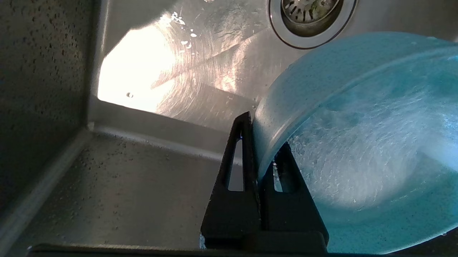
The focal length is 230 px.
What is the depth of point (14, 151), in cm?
19.8
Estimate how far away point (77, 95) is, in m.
0.280
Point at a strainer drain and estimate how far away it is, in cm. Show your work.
Position in the image: (309, 20)
Edge pixels: (272, 24), (345, 24)
Apparent size = 345 - 272 = 73 px
Physical size ≈ 9.4 cm
Distance from the camera = focal length * physical size / apparent size = 230 * 9.4 / 73 = 29.6 cm
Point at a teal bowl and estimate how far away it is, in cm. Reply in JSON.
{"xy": [388, 196], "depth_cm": 17.7}
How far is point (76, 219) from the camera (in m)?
0.237
